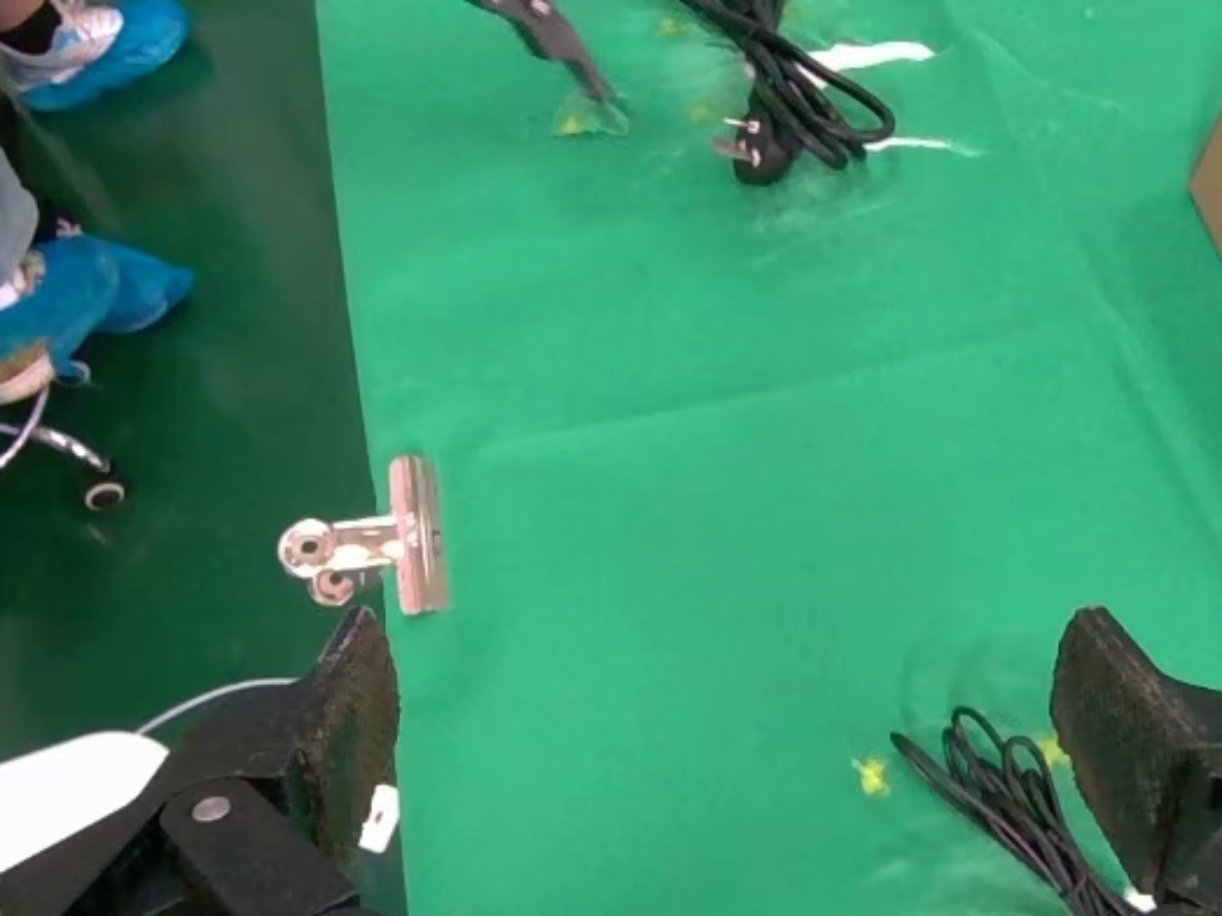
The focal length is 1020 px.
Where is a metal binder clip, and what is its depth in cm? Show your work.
Position in the image: (335, 554)
Endpoints: (278, 549), (441, 531)
Span in the image = √((441 - 278)² + (549 - 531)²) = 164 px
Real span ≈ 6.9 cm
Depth = focal length · real span / span in the image = 1020 · 6.9 / 164 = 42.9 cm
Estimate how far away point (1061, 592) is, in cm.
39.0
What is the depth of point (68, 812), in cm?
104.4
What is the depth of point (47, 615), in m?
1.22
